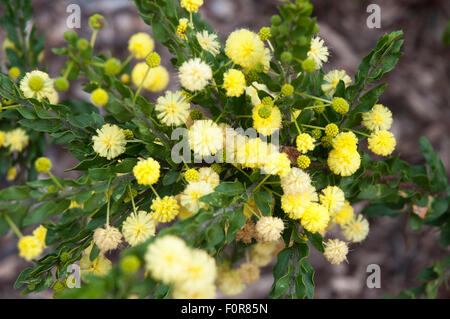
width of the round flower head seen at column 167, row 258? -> It measures about 0.5 inches.
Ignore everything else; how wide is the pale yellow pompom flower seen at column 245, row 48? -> roughly 0.5 inches
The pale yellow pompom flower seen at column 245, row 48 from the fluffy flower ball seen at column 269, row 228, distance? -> Straight line: 2.5 inches.
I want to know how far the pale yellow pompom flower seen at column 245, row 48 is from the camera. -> 7.6 inches.
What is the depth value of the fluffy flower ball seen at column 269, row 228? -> Maybe 7.7 inches.
